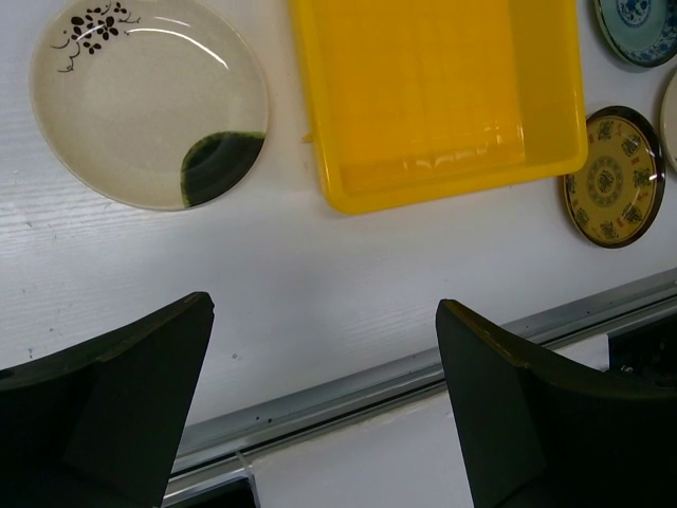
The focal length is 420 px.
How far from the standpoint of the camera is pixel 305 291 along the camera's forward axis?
0.347m

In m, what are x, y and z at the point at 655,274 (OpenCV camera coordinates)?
(0.385, 0.020, 0.500)

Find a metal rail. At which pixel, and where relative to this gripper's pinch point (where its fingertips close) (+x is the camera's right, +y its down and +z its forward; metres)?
(423, 370), offset (0.088, 0.092, 0.251)

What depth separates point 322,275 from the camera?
13.83 inches

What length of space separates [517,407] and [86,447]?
0.273ft

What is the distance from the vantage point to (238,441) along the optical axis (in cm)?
35.0

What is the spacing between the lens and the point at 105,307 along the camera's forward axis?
296 millimetres

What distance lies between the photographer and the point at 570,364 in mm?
85

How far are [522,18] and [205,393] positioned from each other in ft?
1.418

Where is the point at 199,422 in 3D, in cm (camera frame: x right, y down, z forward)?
(-11.0, 13.1, 32.7)

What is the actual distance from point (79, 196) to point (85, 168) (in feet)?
0.063

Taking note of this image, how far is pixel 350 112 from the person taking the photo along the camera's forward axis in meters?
0.347

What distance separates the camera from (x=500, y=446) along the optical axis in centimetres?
8.9

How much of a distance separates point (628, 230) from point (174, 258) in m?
0.479

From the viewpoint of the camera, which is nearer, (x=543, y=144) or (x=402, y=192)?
(x=402, y=192)

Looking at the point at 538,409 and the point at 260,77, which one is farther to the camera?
the point at 260,77

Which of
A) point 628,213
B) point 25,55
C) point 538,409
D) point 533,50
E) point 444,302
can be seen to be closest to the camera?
point 538,409

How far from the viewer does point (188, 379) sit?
12.9 centimetres
